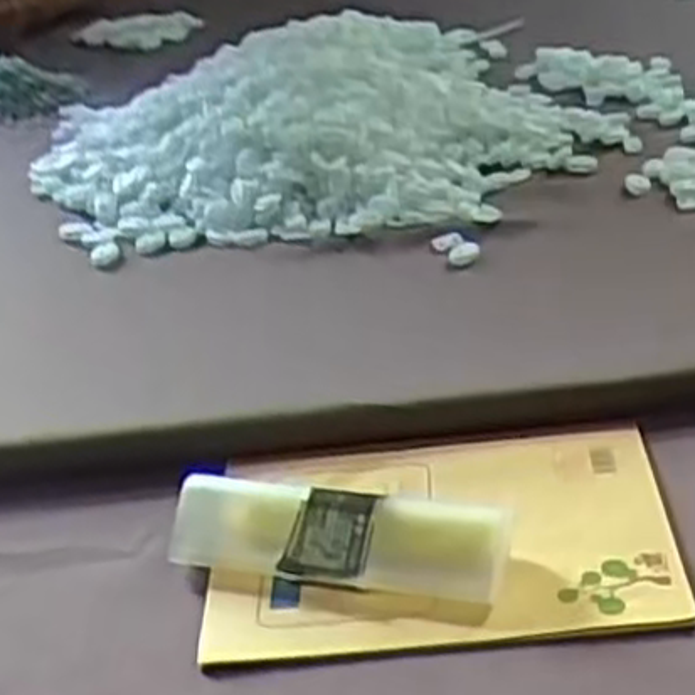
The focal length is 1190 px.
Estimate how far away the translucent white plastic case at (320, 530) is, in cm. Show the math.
Edge pixels: (173, 519), (507, 558)
True size ≈ 15.0 cm
Size in pixels = sqrt((507 - 173)^2 + (558 - 519)^2) = 336 px
Depth = focal length * true size / size in pixels = 1190 * 15.0 / 336 = 53.1 cm
